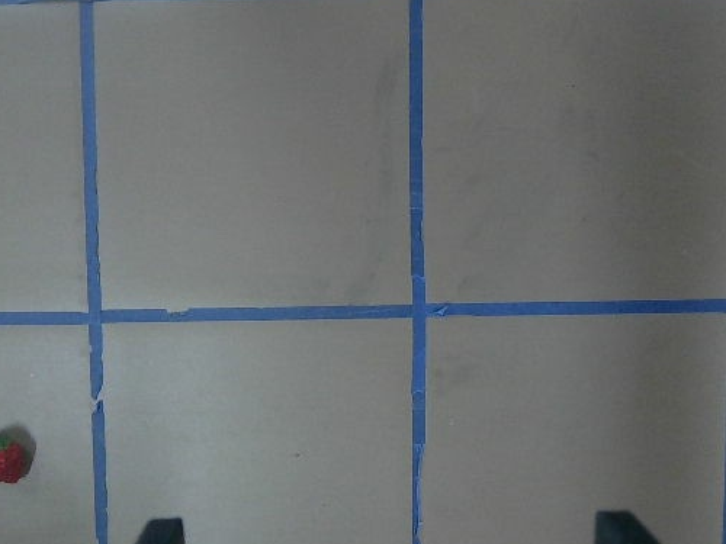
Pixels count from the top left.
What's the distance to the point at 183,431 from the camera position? 50.0 centimetres
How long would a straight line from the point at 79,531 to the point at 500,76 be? 46.4 centimetres
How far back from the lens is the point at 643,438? 51.1 centimetres
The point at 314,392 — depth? 50.2 centimetres
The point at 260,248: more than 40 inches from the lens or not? Nope
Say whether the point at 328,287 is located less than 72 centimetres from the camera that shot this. Yep
